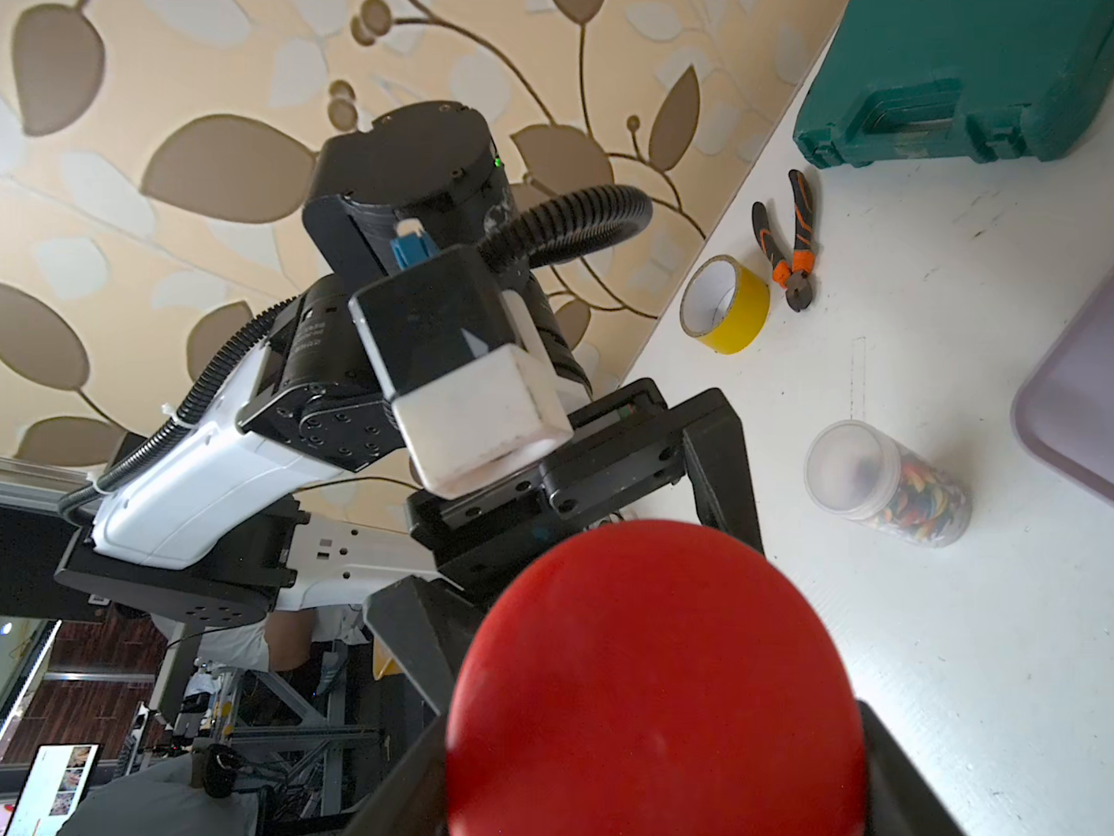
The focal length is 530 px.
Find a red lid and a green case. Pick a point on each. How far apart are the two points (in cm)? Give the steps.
Red lid: at (660, 770), depth ~ 8.1 cm
Green case: at (970, 66), depth ~ 38.9 cm
Offset across the image ~ 38.8 cm
Depth offset = 38.9 - 8.1 = 30.8 cm
Distance = sqrt(offset across the image**2 + depth offset**2) = sqrt(38.8**2 + 30.8**2) = 49.5 cm
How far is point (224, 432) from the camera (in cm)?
25.4
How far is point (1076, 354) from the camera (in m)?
0.34
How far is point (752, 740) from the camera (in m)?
0.08
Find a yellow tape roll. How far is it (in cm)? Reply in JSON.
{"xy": [718, 289], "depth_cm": 60.1}
